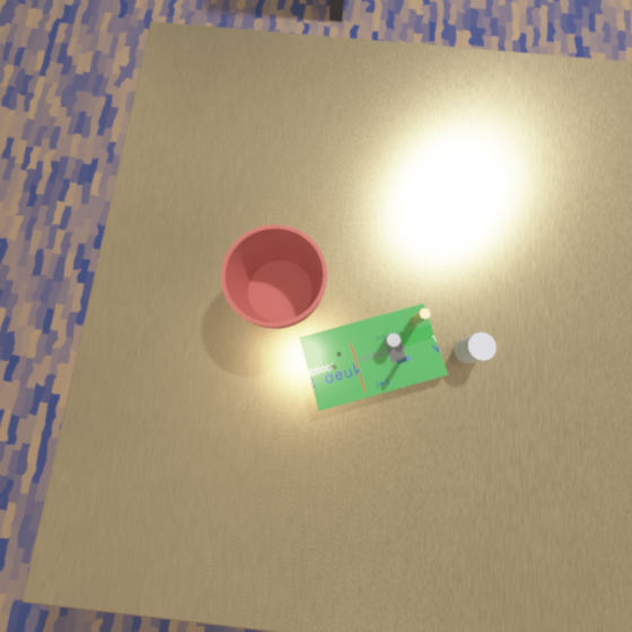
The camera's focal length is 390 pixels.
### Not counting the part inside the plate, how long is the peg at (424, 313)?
2 in.

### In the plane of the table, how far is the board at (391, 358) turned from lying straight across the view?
15 degrees.

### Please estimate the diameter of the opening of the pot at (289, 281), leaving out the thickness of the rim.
4 in.

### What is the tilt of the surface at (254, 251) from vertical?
11 degrees.

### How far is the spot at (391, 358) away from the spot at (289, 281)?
6 in.

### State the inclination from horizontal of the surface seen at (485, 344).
0 degrees.

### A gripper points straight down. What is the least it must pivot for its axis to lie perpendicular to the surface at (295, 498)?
0 degrees.

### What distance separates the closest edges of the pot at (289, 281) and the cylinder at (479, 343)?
6 in.

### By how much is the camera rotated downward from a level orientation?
79 degrees.

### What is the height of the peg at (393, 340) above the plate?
1 in.

